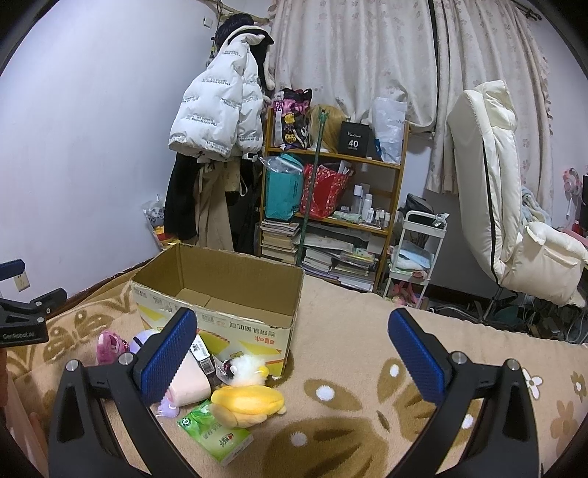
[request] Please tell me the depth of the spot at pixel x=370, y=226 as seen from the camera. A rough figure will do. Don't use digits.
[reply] One hundred eight centimetres
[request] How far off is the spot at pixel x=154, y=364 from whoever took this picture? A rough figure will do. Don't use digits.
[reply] Six centimetres
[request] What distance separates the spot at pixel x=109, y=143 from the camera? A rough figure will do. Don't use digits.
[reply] Seventy-nine centimetres
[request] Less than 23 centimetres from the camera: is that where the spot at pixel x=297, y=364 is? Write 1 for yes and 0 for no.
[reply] 0
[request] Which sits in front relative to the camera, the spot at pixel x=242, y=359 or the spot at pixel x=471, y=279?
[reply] The spot at pixel x=242, y=359
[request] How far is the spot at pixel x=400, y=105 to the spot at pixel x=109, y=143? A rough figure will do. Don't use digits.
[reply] One hundred forty-seven centimetres
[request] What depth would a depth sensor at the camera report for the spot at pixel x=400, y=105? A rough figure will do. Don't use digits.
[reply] Eighty-seven centimetres
